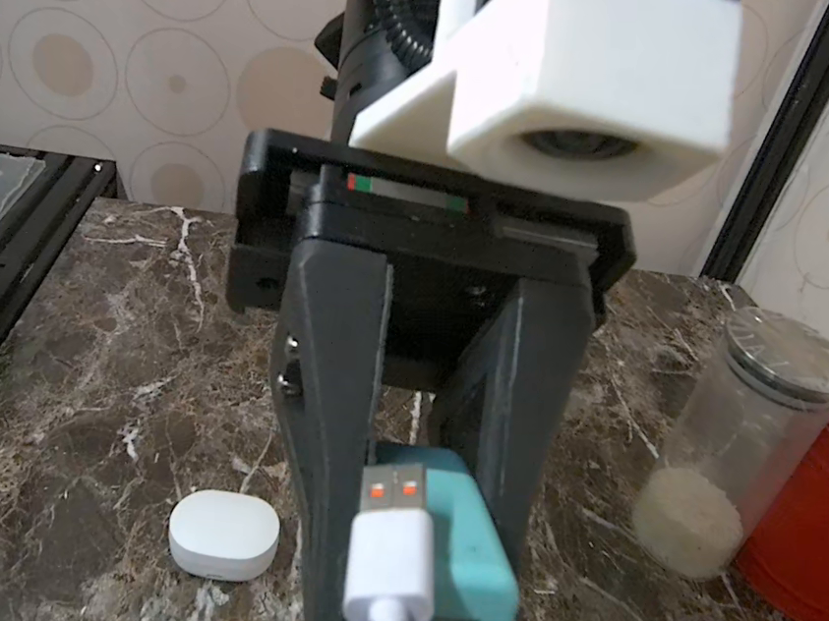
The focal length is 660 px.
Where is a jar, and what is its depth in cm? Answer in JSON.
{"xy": [777, 380], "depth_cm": 34.1}
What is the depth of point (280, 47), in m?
0.669
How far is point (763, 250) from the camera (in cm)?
77.5
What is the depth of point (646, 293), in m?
0.707
